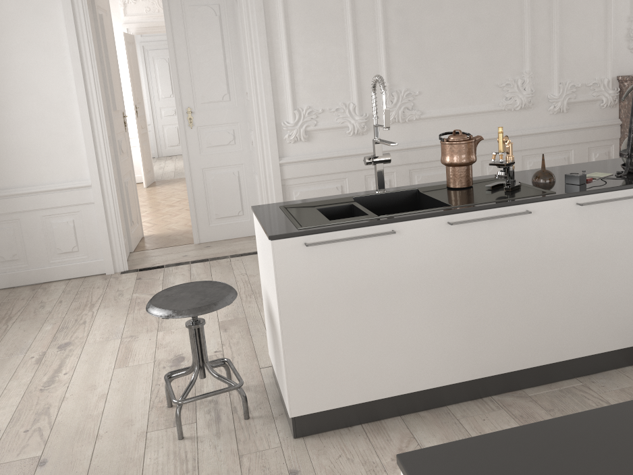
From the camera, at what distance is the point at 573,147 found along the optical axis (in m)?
5.82

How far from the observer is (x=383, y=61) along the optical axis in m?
5.19

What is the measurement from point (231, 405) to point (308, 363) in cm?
60

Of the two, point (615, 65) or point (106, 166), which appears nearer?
point (106, 166)

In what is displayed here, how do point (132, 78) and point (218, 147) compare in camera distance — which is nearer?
point (218, 147)

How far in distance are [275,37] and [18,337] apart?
300cm

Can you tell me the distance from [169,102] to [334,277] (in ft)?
39.6

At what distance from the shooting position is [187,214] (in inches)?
283

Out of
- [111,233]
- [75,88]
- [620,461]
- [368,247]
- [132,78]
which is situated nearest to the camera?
[620,461]

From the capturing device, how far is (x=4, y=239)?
4.89 m

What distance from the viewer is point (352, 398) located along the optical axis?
2.59 metres

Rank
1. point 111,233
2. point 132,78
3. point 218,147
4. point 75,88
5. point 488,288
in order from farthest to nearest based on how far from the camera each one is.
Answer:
point 132,78, point 218,147, point 111,233, point 75,88, point 488,288

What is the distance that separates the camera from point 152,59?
13.2 m

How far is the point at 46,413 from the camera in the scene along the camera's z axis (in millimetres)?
2977

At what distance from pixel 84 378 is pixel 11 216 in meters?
2.20

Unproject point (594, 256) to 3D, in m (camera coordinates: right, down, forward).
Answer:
(1.25, 0.08, 2.68)

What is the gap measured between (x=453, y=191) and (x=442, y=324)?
2.19 feet

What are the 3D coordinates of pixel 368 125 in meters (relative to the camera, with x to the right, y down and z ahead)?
(0.47, -1.01, 5.33)

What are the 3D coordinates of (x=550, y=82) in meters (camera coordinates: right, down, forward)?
(2.25, -1.49, 5.61)

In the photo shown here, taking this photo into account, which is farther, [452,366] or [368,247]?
[452,366]

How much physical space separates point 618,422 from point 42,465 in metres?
2.35

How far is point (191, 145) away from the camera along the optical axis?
18.3 feet

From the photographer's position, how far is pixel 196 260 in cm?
529
